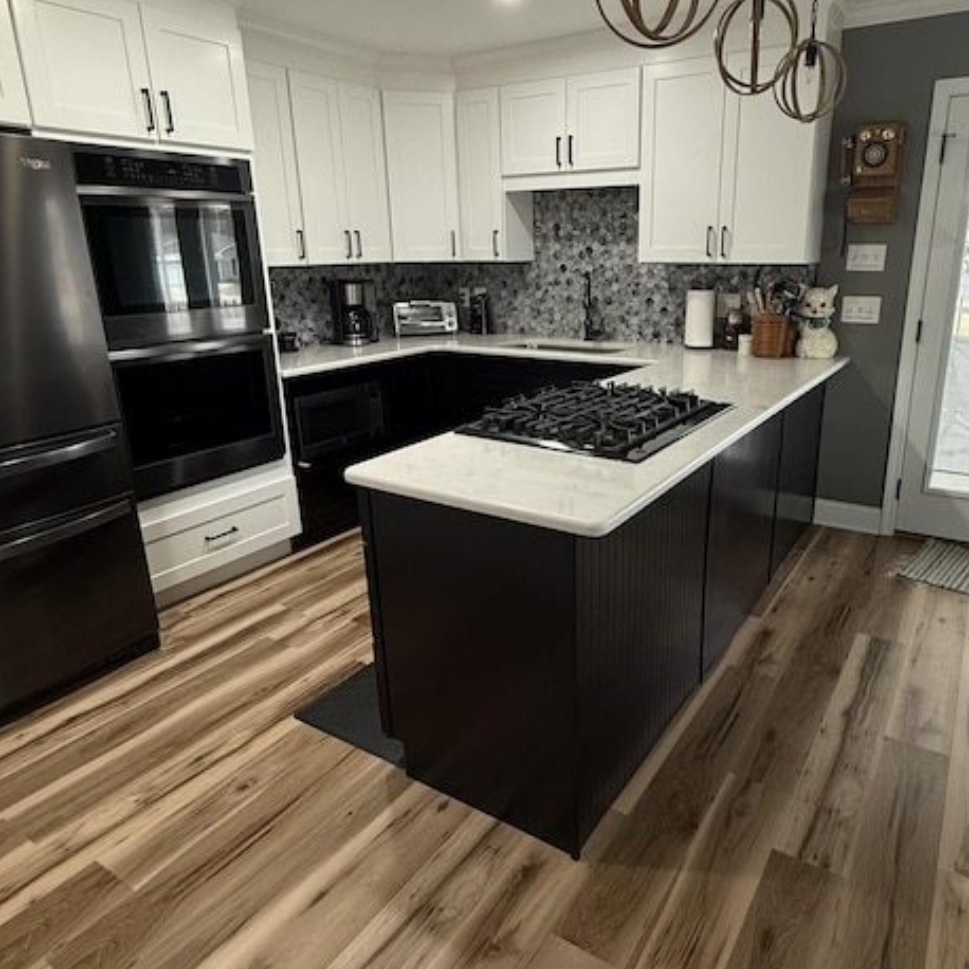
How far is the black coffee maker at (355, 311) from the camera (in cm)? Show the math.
Opposite edges: (349, 275), (355, 346)
Real span ≈ 40.2 cm
Span in the image = √((355 − 349)² + (346 − 275)²) = 71 px
Focal length ≈ 730 px
Depth = focal length × real span / span in the image = 730 × 40.2 / 71 = 413.3 cm
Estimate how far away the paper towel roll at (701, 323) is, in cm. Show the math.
Opposite edges: (701, 289), (698, 349)
Real span ≈ 31.3 cm
Span in the image = √((701 − 698)² + (349 − 289)²) = 60 px
Depth = focal length × real span / span in the image = 730 × 31.3 / 60 = 380.8 cm
